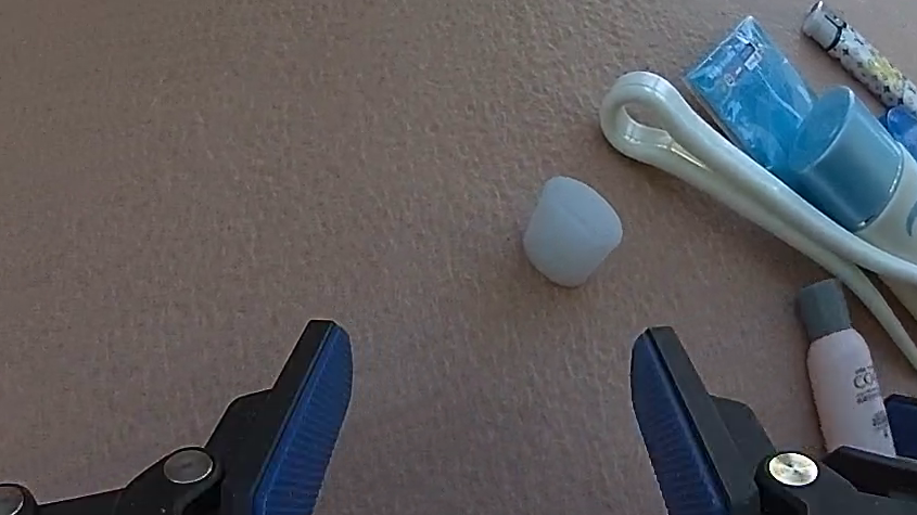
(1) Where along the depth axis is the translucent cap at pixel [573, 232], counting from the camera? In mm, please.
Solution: Roughly 154 millimeters from the viewpoint.
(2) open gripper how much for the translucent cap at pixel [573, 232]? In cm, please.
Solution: Close to 2.2 centimeters.
